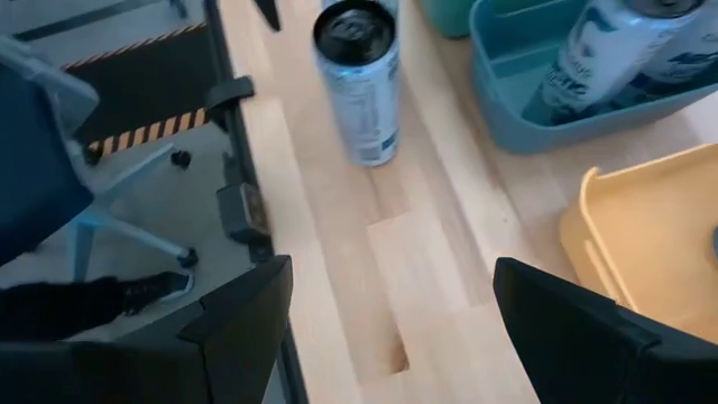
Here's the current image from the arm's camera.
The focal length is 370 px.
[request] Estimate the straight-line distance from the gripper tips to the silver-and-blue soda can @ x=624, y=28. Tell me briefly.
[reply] About 23cm.
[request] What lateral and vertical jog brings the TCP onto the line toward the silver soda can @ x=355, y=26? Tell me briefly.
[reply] It needs 1cm left and 8cm up.
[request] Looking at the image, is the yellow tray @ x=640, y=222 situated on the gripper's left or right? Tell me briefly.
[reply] Right, I think.
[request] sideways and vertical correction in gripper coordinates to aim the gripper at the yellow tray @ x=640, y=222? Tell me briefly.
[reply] The gripper should go 24cm right and 7cm down.
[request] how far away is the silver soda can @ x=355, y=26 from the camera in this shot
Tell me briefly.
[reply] Estimated at 23cm.
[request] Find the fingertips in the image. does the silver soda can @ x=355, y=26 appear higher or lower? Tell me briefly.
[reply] The silver soda can @ x=355, y=26 is higher in the image.
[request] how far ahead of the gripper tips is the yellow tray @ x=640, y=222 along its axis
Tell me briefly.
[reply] About 20cm.
